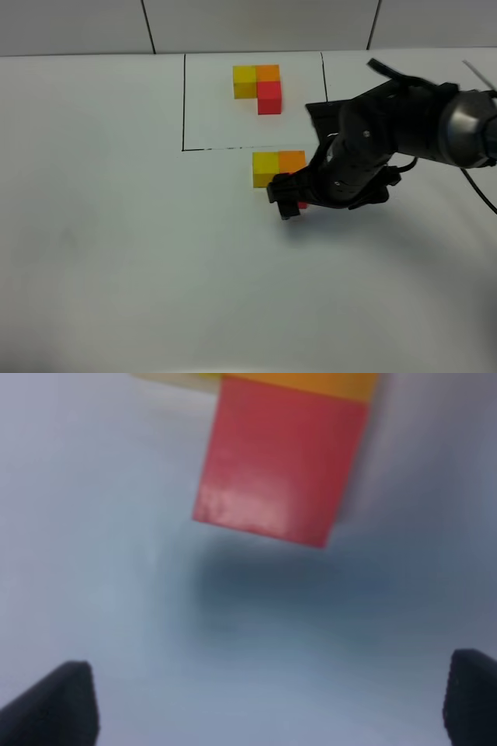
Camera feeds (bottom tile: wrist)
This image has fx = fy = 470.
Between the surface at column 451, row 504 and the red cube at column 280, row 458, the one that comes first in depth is the red cube at column 280, row 458.
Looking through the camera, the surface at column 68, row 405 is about 17.6 centimetres away.
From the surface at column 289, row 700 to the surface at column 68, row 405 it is 13.8 centimetres.
